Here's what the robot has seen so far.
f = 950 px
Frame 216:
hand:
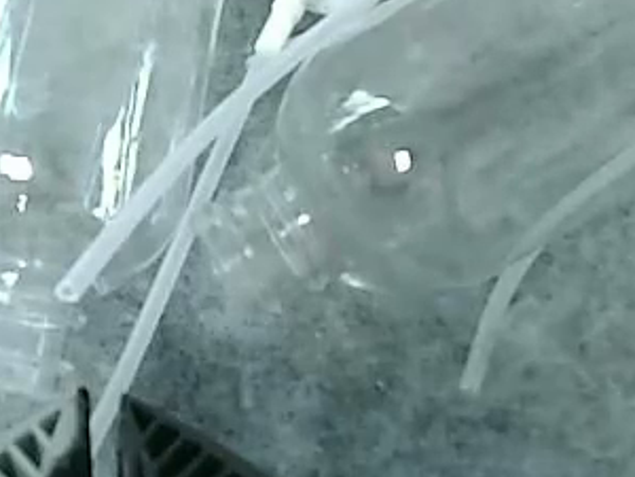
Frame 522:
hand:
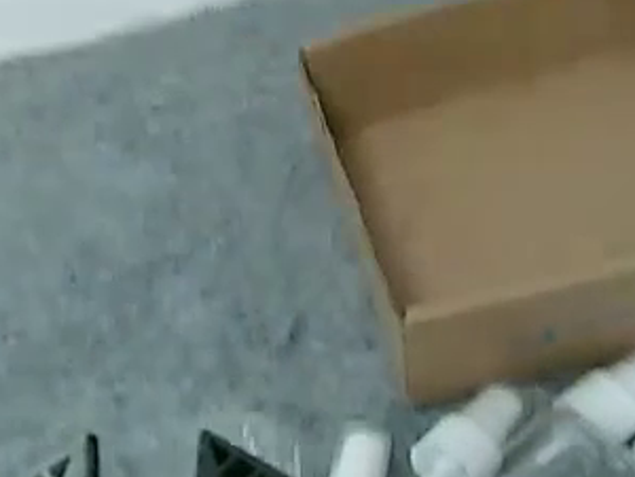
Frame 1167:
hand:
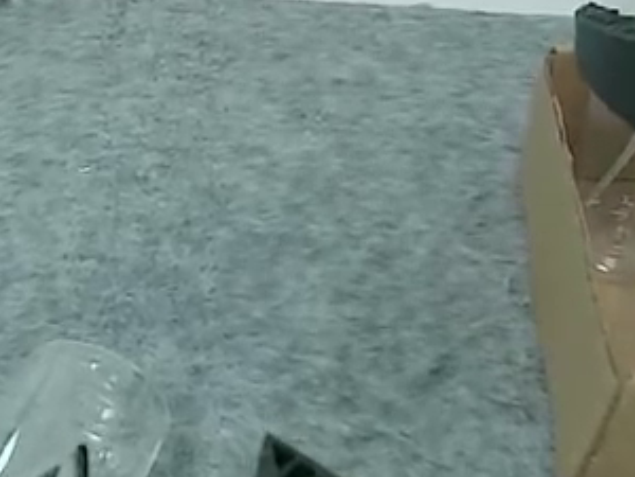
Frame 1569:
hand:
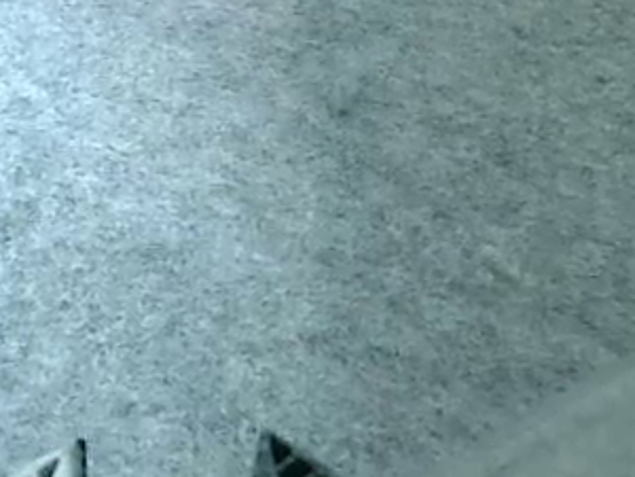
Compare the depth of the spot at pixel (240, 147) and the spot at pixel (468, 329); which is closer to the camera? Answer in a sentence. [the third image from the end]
The nearer to the camera, of the spot at pixel (240, 147) and the spot at pixel (468, 329), is the spot at pixel (468, 329).
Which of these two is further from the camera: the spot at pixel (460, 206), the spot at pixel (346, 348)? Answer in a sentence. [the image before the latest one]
Comparing how far the spot at pixel (460, 206) and the spot at pixel (346, 348) are from the camera, the farther is the spot at pixel (460, 206).
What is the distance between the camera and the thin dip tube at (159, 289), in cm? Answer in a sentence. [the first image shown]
From the lens, the thin dip tube at (159, 289) is about 16 cm away.
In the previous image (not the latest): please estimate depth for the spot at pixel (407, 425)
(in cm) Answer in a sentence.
Seen from the camera, the spot at pixel (407, 425) lies at a depth of 27 cm.
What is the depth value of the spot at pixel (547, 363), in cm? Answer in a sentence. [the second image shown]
The estimated depth of the spot at pixel (547, 363) from the camera is 33 cm.
